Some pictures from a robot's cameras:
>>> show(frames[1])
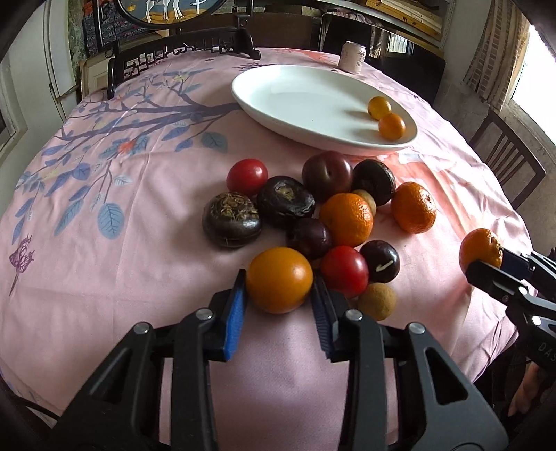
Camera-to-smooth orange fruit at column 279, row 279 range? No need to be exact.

99 mm

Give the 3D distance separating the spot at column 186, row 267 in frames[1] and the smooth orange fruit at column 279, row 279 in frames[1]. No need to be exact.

67 mm

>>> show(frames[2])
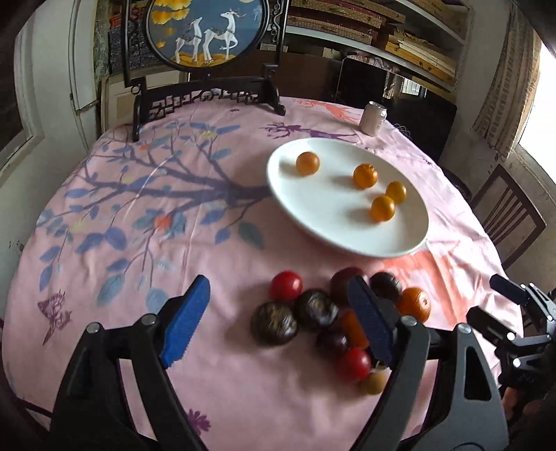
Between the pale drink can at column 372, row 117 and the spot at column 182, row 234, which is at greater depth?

The pale drink can at column 372, row 117

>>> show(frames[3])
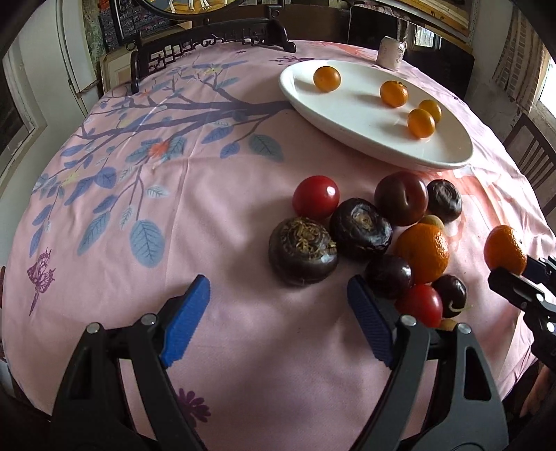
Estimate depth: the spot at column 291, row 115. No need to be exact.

216 mm

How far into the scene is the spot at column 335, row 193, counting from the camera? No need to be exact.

133 mm

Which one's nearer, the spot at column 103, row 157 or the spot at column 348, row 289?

The spot at column 348, row 289

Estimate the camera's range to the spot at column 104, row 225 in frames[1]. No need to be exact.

136 mm

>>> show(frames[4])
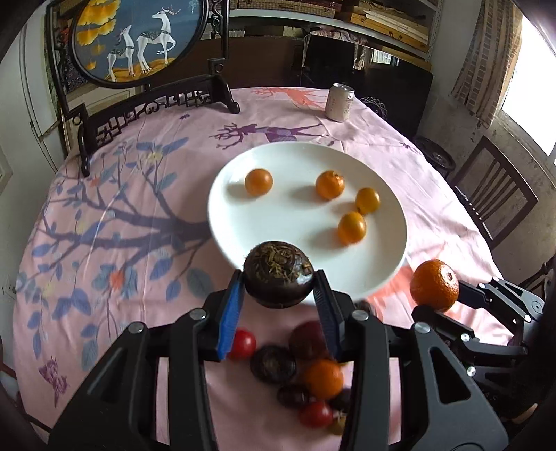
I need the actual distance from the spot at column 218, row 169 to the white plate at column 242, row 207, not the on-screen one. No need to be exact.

91 mm

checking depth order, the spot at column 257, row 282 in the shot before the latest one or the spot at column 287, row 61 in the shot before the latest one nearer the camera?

The spot at column 257, row 282 in the shot before the latest one

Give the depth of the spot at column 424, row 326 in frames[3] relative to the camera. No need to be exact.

62 mm

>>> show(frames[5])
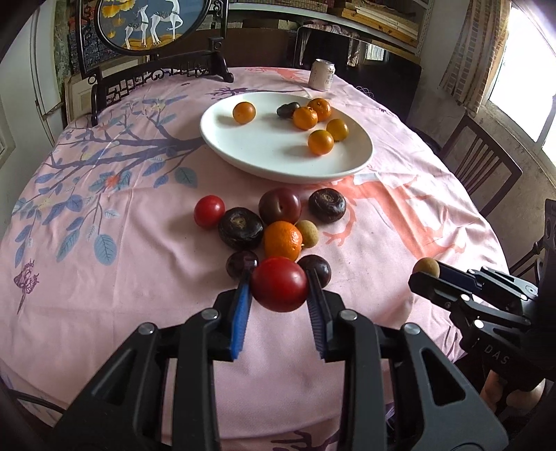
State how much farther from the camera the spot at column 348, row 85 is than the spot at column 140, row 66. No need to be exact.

233 mm

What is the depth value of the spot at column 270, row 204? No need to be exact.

190 mm

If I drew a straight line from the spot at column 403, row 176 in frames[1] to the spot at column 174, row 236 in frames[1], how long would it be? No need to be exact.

235 mm

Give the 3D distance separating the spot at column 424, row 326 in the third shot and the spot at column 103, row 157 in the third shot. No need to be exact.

330 mm

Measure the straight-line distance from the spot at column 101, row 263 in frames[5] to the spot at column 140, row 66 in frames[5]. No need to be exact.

503 mm

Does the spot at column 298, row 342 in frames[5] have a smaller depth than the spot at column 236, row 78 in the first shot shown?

Yes

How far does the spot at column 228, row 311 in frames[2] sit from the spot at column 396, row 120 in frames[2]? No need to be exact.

1474 mm

